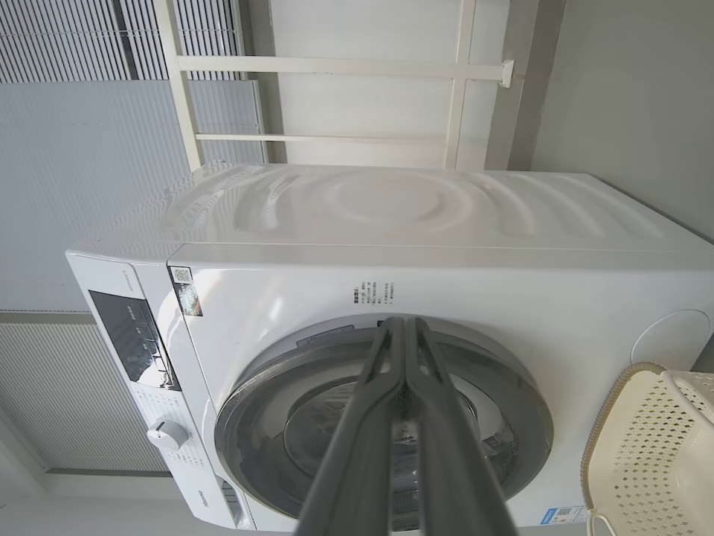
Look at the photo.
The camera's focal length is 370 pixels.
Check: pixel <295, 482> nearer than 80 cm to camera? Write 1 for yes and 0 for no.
1
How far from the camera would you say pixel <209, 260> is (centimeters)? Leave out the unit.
40.9
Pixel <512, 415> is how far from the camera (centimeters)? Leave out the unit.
42.8
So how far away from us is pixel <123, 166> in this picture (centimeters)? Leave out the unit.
116.8
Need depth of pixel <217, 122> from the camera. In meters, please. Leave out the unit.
1.094
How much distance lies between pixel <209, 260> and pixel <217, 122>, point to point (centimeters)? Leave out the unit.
83.9
